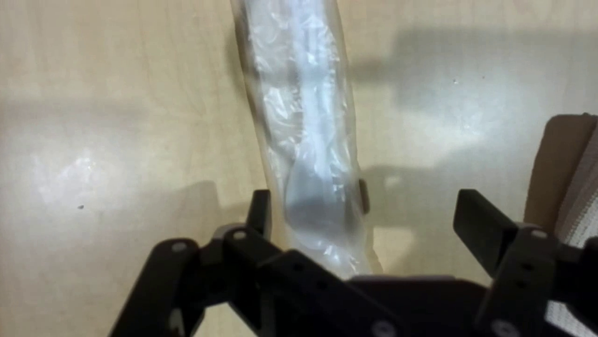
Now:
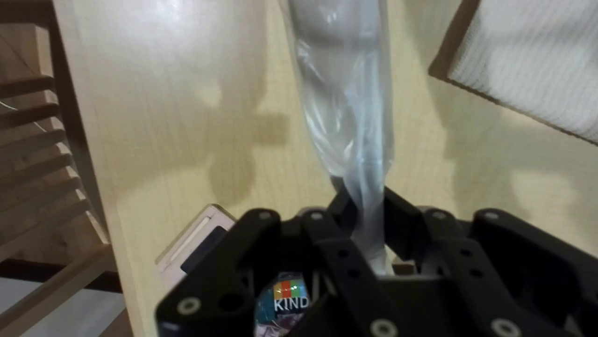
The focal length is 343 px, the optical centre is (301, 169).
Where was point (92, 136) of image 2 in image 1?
out of view
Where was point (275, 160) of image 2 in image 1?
out of view
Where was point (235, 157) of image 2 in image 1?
out of view
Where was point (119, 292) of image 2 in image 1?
out of view
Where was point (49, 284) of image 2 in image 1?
out of view
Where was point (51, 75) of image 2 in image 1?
out of view
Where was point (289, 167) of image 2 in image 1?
out of view
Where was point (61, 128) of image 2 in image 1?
out of view
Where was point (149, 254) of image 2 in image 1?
out of view
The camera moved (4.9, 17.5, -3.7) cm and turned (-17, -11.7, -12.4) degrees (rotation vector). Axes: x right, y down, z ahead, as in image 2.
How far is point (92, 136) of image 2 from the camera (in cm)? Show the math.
Match in image 1: out of view, so can't triangulate
Depth by eye ≈ 34.6 cm
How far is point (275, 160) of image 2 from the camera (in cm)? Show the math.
Match in image 1: out of view, so can't triangulate
Depth by eye ≈ 32.5 cm
